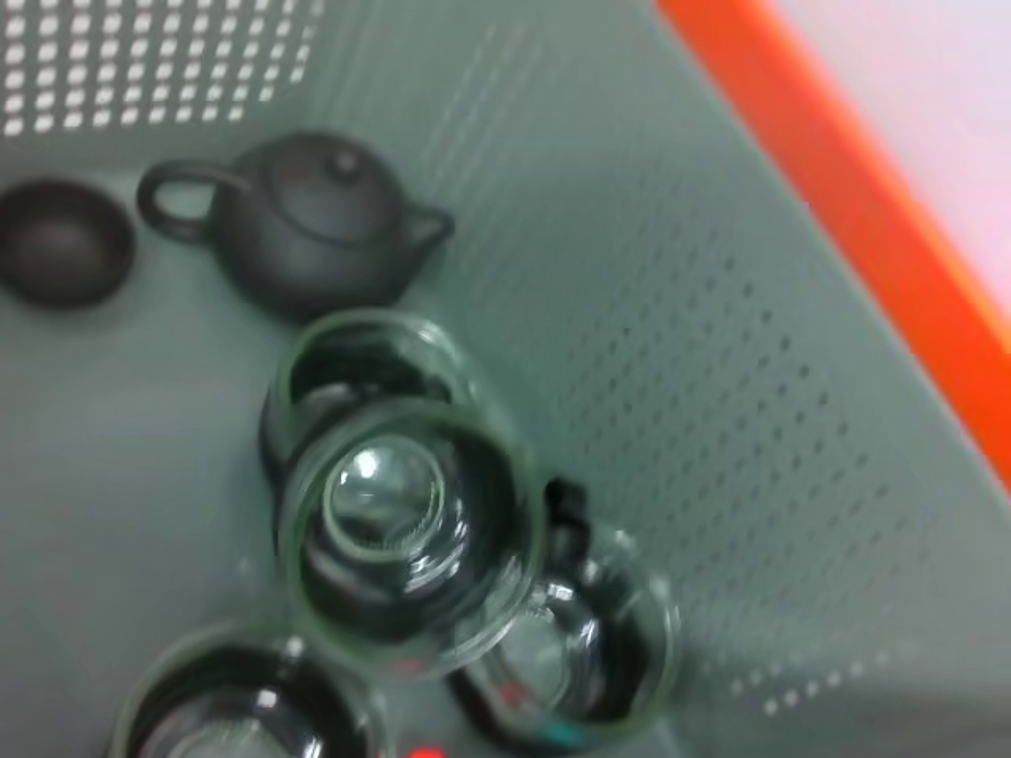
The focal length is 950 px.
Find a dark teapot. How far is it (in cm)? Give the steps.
Pixel: (313, 228)
Edge pixels: (239, 286), (344, 140)
Size in pixels = sqrt((344 - 239)^2 + (286 - 140)^2) = 180 px
True size ≈ 6.9 cm
Depth = focal length * true size / size in pixels = 950 * 6.9 / 180 = 36.4 cm
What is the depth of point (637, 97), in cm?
30.0
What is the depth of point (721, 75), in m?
0.28
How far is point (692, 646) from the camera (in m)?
0.36
